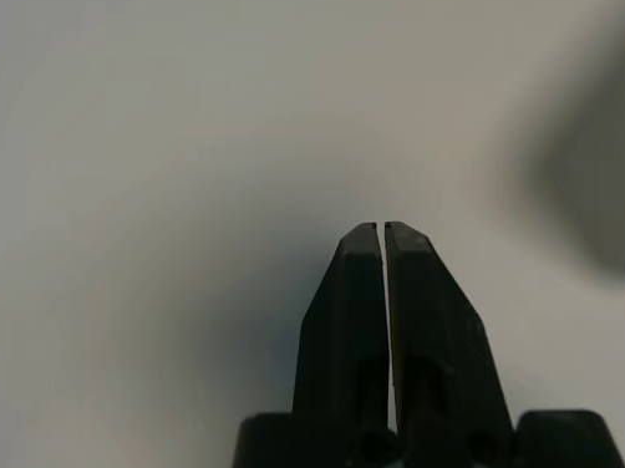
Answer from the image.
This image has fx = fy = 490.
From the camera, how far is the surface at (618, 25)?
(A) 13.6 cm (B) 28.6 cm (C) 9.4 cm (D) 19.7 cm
D

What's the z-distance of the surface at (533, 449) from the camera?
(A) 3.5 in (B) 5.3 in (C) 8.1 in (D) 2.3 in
D

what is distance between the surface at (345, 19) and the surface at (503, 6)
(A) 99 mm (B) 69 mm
B

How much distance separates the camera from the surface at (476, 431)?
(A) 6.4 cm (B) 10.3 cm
A

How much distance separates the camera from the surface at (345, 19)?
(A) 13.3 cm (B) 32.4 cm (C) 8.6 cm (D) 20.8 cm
D

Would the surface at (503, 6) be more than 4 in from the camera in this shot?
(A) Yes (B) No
A

